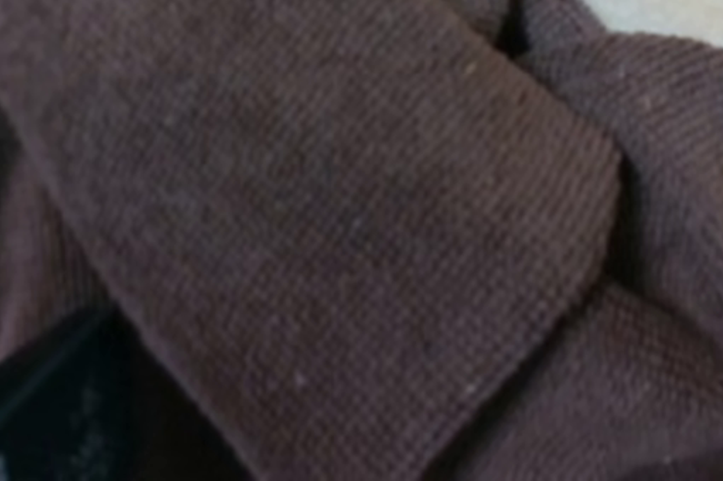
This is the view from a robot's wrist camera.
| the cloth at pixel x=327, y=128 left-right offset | 1.3 cm to the left |
